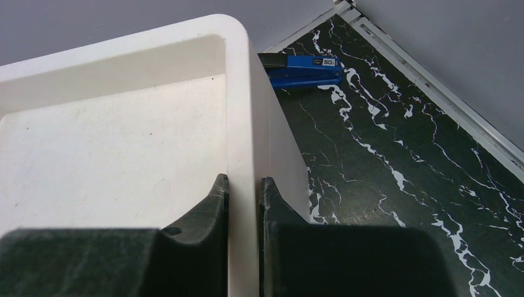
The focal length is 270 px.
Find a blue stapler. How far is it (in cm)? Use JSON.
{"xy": [306, 65], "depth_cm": 41.8}
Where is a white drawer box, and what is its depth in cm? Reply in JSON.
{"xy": [237, 93], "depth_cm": 14.4}
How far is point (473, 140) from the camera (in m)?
0.356
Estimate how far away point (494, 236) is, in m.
0.314
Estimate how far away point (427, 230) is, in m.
0.333
